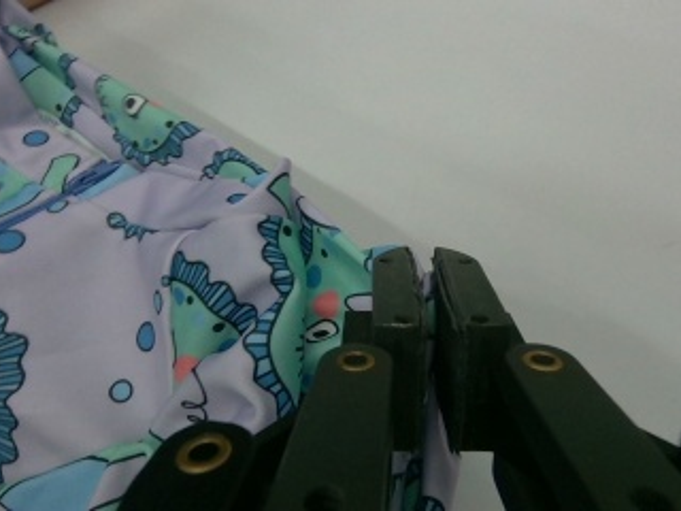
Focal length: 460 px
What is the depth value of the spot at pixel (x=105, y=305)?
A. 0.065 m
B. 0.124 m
B
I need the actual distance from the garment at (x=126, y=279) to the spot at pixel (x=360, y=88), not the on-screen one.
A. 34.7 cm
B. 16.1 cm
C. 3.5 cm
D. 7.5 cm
B
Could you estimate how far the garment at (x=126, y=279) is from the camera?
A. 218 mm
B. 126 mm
B
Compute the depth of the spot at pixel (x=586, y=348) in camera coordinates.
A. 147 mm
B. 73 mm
A
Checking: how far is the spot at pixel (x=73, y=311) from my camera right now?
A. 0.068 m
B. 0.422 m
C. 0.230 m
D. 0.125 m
D
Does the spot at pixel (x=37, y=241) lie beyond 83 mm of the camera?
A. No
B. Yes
B
